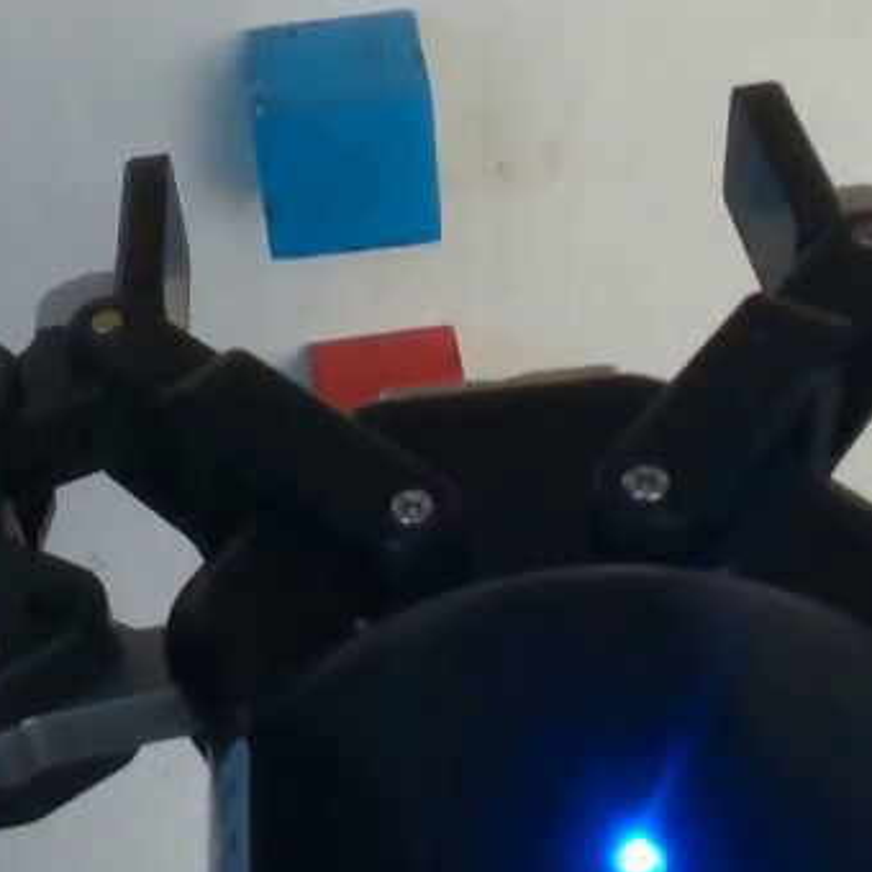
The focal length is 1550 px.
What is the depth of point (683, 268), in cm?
51.0
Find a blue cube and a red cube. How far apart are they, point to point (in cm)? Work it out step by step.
Blue cube: at (339, 132), depth ≈ 41.4 cm
Red cube: at (385, 368), depth ≈ 50.9 cm
Difference across the image ≈ 6.5 cm
Depth difference = 50.9 − 41.4 = 9.5 cm
Straight-line distance = √(difference across the image² + depth difference²) = √(6.5² + 9.5²) = 11.5 cm
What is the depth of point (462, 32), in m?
0.453
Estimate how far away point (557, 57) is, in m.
0.460
